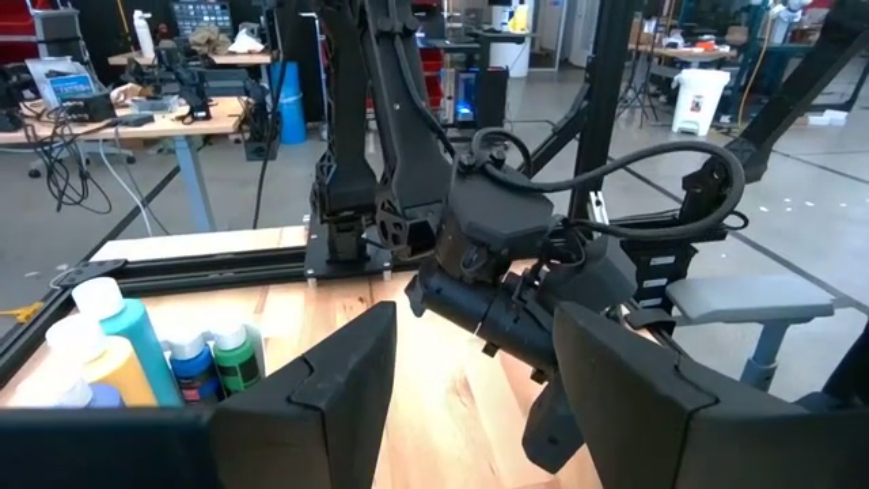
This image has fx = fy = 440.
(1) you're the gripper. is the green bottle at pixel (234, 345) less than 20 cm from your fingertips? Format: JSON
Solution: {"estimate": false}
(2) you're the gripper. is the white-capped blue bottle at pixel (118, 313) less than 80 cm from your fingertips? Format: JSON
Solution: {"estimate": true}
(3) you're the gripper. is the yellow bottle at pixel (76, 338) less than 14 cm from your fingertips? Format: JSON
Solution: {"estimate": false}
